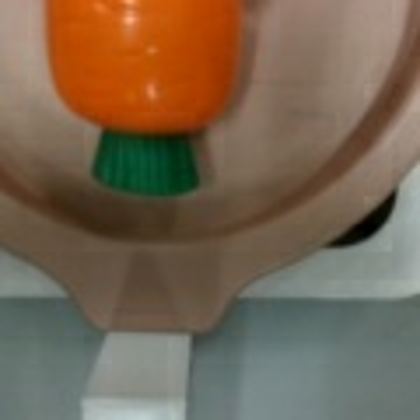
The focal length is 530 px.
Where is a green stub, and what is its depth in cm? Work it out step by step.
Pixel: (145, 162)
Endpoints: (96, 161), (194, 168)
Span in pixels = √((194 − 96)² + (168 − 161)²) = 98 px
Actual span ≈ 1.9 cm
Depth = focal length × actual span ÷ span in pixels = 530 × 1.9 ÷ 98 = 10.3 cm
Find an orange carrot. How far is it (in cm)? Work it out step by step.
Pixel: (145, 61)
Endpoints: (64, 98), (225, 98)
Span in pixels = 225 − 64 = 161 px
Actual span ≈ 2.8 cm
Depth = focal length × actual span ÷ span in pixels = 530 × 2.8 ÷ 161 = 9.2 cm
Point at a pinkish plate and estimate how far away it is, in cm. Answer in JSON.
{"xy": [306, 176], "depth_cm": 12.1}
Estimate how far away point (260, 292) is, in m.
0.140
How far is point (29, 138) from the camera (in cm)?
12.0
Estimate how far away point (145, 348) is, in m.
0.116
